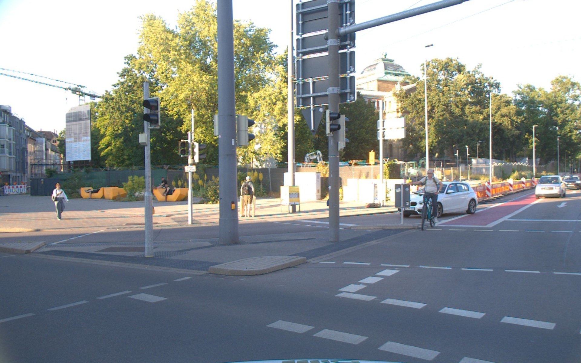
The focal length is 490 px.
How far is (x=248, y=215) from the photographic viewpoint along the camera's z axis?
2247cm

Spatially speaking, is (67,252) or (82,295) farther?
(67,252)

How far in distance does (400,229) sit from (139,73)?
53160mm

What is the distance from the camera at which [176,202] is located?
35958 millimetres

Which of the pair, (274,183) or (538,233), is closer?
(538,233)

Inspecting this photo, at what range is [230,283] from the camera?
7460mm

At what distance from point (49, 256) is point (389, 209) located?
17.5 meters

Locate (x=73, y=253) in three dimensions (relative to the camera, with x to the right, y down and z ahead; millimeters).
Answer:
(-5199, 1683, 11479)

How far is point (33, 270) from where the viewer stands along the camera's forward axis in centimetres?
914

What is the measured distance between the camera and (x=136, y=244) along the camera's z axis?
13.1m

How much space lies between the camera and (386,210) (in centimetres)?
2429

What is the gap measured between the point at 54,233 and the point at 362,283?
47.4 ft

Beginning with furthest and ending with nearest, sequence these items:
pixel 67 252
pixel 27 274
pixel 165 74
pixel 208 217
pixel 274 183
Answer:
pixel 165 74 → pixel 274 183 → pixel 208 217 → pixel 67 252 → pixel 27 274

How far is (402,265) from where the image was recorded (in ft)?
28.9

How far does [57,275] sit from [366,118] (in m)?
68.4

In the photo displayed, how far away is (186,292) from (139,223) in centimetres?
1535

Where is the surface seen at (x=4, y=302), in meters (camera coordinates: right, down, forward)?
(-3.87, 1.58, 6.50)

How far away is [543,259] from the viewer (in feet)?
29.7

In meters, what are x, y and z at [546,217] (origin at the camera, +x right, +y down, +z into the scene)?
(9.08, 1.35, 17.66)

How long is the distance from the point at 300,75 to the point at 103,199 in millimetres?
33308

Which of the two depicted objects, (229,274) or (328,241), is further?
(328,241)

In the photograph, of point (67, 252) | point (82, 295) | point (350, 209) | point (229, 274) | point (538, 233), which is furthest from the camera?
point (350, 209)

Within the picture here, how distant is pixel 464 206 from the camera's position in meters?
21.2
